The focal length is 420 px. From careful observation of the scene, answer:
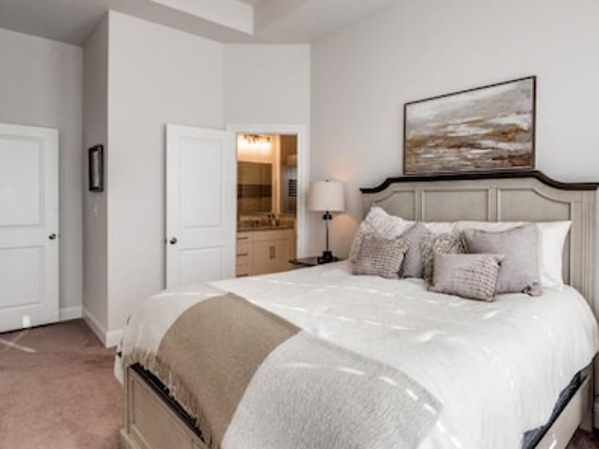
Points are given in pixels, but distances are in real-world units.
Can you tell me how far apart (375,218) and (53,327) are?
3520 mm

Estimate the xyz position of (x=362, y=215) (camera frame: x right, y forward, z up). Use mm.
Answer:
(590, 3802, 90)

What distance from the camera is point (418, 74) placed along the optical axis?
3262 mm

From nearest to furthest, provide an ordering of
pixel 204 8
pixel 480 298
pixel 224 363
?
1. pixel 224 363
2. pixel 480 298
3. pixel 204 8

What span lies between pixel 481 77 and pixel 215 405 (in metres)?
2.64

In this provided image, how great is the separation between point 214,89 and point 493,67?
9.52 ft

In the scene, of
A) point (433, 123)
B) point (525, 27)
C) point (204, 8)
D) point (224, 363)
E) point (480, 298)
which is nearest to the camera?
point (224, 363)

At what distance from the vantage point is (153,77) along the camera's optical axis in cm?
416

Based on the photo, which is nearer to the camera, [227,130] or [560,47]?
[560,47]

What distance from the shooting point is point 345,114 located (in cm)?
402

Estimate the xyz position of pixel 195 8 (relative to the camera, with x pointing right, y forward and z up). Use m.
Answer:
(-0.91, 3.85, 1.96)

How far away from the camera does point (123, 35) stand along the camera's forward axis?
3.96 meters

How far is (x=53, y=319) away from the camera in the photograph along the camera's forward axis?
4.85 meters

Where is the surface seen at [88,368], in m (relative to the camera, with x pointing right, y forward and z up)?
(-1.56, 3.58, -1.07)

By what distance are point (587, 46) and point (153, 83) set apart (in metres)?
3.64

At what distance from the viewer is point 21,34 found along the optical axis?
453cm

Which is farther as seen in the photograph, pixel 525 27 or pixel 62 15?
pixel 62 15

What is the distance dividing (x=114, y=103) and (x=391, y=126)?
8.06 feet

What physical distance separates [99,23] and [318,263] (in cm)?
304

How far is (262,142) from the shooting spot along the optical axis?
6.43 metres

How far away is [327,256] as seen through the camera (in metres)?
3.94

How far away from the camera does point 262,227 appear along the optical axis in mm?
5766

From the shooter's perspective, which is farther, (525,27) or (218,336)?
(525,27)
